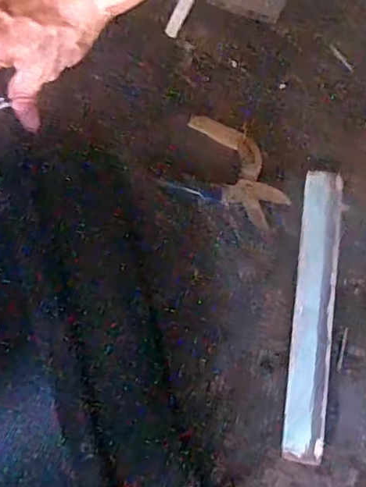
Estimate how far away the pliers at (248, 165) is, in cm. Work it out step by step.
Edges: (160, 180), (268, 228)
True size across the view ≈ 13.4 cm
Apparent size = √((268 − 160)² + (228 − 180)²) = 118 px
Focal length ≈ 530 px
Distance from the camera = focal length × true size / apparent size = 530 × 13.4 / 118 = 60.2 cm
